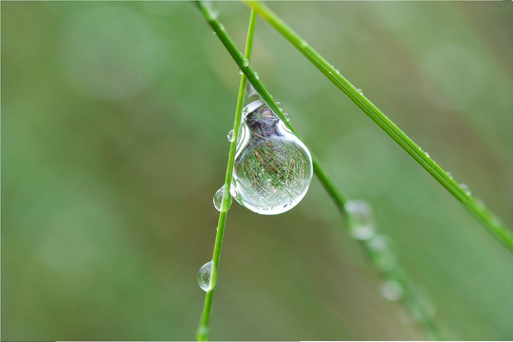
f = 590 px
i need the depth for the green grass blade at x=227, y=180
0.025 m

